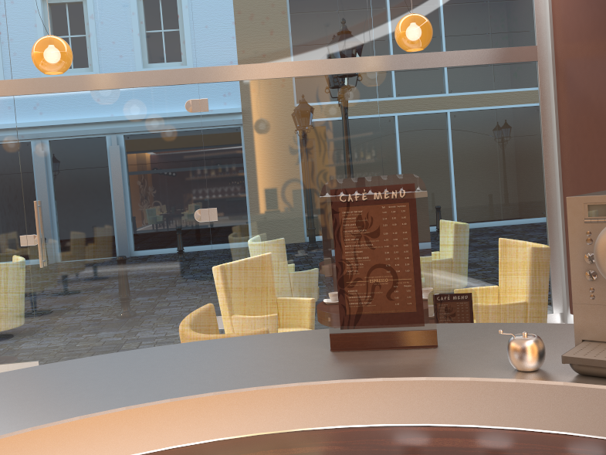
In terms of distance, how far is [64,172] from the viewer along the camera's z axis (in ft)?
20.2

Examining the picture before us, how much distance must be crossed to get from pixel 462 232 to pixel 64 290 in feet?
12.2

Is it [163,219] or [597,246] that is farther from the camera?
[163,219]

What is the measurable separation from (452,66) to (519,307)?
9.47 feet

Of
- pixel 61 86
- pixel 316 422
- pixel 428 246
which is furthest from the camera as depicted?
pixel 61 86

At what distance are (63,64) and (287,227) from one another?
2388 millimetres

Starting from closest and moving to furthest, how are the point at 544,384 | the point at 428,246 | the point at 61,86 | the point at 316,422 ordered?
the point at 544,384
the point at 316,422
the point at 428,246
the point at 61,86

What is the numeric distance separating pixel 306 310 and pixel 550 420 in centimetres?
375

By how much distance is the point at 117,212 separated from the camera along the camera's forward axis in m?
6.22

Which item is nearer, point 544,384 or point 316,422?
point 544,384

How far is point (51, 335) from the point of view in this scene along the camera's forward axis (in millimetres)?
6237

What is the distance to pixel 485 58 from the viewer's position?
637 centimetres

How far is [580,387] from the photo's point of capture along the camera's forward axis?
1272mm

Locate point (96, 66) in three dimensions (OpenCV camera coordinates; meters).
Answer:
(-1.86, -1.45, 6.13)

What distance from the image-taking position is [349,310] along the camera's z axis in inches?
65.6

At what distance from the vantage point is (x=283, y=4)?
622 centimetres

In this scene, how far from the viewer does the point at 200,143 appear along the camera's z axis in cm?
624

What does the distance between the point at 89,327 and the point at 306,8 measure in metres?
3.53

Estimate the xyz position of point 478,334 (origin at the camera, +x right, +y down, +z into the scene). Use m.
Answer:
(0.44, 0.27, 1.71)

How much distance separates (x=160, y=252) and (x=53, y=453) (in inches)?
199

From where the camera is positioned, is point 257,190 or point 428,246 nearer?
point 428,246

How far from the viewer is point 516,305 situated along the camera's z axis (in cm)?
428

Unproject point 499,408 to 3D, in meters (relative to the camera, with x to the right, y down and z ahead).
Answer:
(0.38, 0.35, 1.34)
